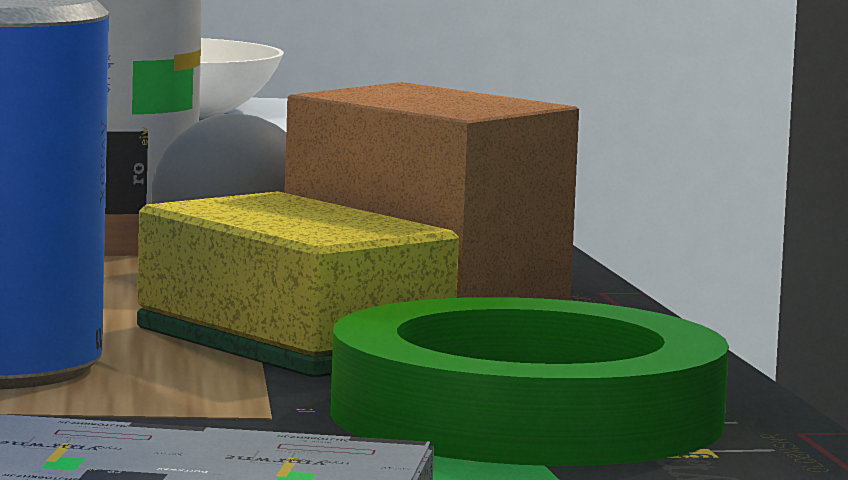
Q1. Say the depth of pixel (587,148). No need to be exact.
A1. In this image, the depth of pixel (587,148) is roughly 4159 millimetres.

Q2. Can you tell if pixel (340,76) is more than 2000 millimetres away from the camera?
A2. Yes

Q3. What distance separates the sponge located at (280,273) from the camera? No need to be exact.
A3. The sponge located at (280,273) has a depth from the camera of 956 millimetres.

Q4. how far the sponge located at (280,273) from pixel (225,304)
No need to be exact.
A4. The direct distance between the sponge located at (280,273) and pixel (225,304) works out to 29 millimetres.

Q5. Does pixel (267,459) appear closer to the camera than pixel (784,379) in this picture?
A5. Yes

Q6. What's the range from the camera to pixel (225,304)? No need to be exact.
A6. The camera depth at pixel (225,304) is 977 millimetres.

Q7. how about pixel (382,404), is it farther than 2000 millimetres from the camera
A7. No

